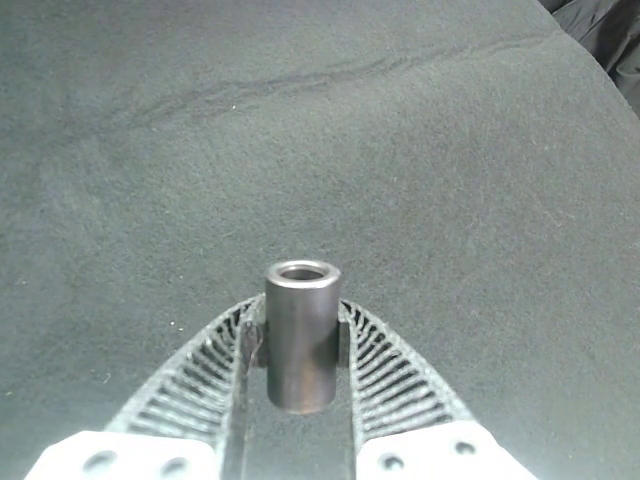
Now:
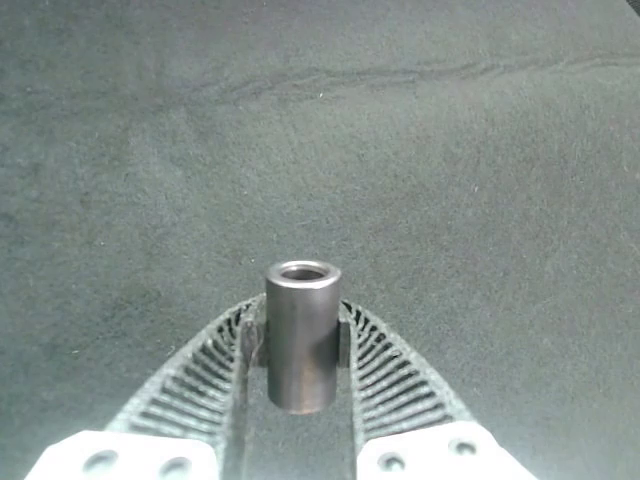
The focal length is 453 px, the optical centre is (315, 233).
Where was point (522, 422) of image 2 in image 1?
[458, 391]
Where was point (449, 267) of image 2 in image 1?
[376, 256]
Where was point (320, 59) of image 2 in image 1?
[230, 72]
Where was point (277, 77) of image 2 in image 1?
[188, 95]
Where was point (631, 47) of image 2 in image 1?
[531, 26]
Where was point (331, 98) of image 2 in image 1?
[245, 109]
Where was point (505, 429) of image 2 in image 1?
hidden
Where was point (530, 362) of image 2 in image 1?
[460, 334]
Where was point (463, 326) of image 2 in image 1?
[394, 310]
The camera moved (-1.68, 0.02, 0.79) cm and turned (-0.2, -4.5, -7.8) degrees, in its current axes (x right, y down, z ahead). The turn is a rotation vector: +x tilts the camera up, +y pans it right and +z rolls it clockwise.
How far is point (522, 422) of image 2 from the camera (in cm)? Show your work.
In image 1: (458, 391)
Lens distortion: small
Without the rotation = (458, 391) rotated by (0.2, 4.5, 7.8) degrees = (474, 414)
Disparity in x = 474 - 522 = -48 px
Pixels from centre = 474 - 315 = 159 px
Depth = (focal length * move right - pixels from centre * move ahead) / disparity = (453 * (-1.68) - 159 * 0.79) / (-48) = (-761.04 - 125.61) / (-48) = -886.65 / (-48) = 18.5 cm
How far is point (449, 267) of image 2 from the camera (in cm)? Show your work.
In image 1: (376, 256)
Lens distortion: small
Without the rotation = (376, 256) rotated by (0.2, 4.5, 7.8) degrees = (409, 265)
Disparity in x = 409 - 449 = -40 px
Pixels from centre = 409 - 315 = 94 px
Depth = (focal length * move right - pixels from centre * move ahead) / disparity = (453 * (-1.68) - 94 * 0.79) / (-40) = (-761.04 - 74.26) / (-40) = -835.3 / (-40) = 20.9 cm
